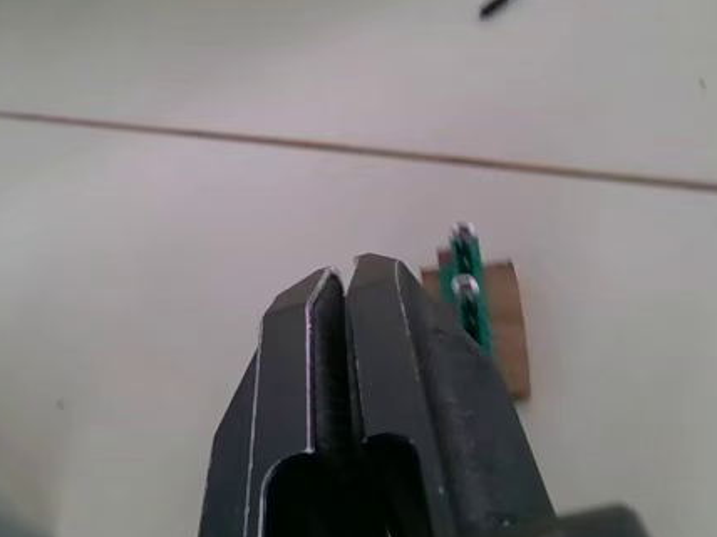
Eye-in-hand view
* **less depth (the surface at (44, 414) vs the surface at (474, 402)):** surface at (474, 402)
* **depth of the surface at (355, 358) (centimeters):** 7.3
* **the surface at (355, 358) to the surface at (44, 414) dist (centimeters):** 16.4
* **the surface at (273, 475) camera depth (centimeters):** 6.2
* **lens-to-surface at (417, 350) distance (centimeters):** 7.0
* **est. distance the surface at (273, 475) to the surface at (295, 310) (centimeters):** 2.3
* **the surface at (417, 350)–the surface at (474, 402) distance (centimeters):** 0.9
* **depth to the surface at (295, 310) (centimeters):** 8.1
